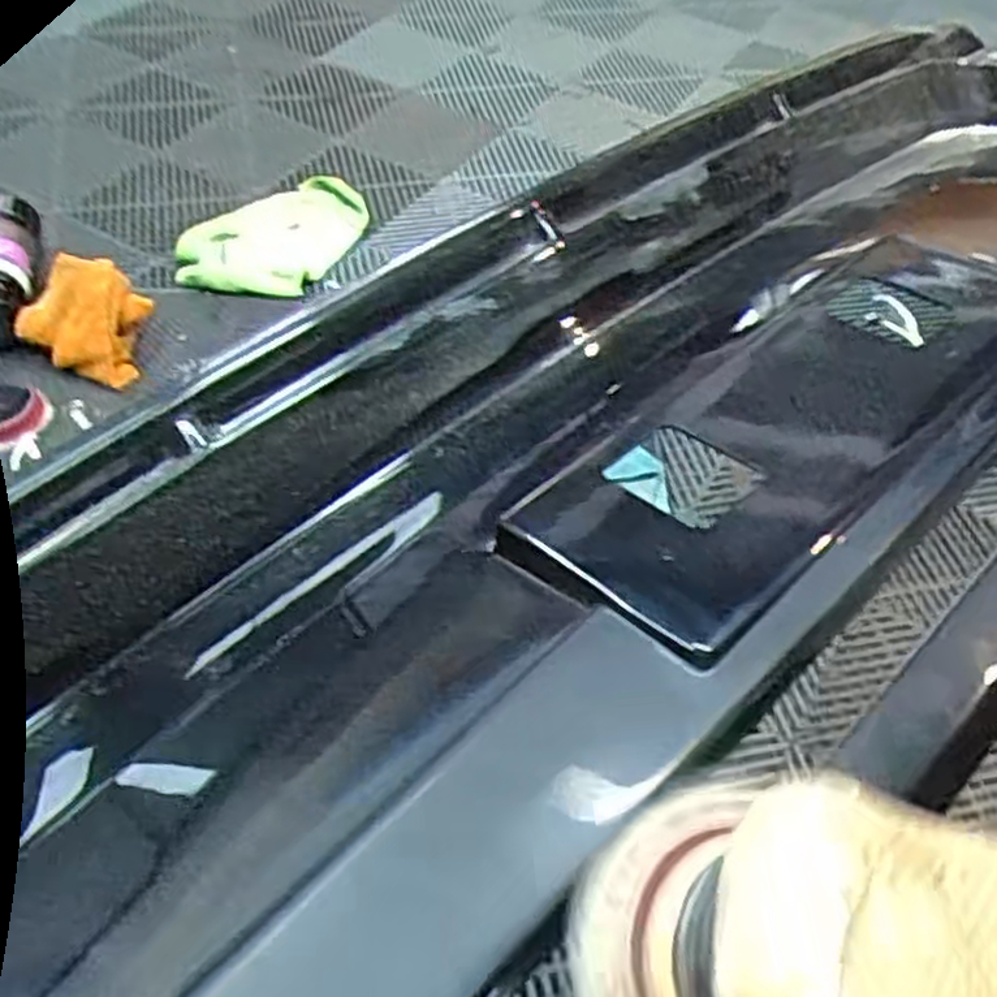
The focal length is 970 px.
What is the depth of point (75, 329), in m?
1.12
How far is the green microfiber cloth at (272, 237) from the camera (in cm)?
132.6
